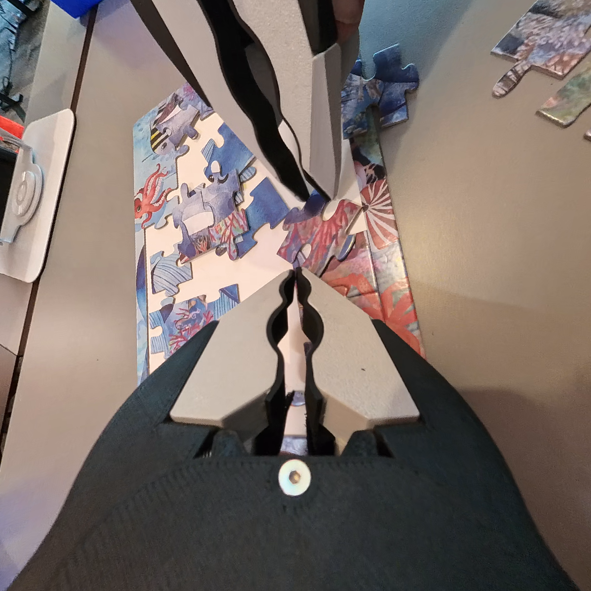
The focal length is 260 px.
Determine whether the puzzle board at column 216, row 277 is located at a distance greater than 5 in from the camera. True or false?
true
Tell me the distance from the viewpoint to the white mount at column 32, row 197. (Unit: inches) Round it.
about 13 in
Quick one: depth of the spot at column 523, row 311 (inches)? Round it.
about 4 in
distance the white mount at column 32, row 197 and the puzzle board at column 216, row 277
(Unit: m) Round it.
about 0.34 m
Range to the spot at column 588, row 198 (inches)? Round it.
about 4 in
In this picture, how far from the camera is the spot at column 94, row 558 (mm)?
about 40 mm
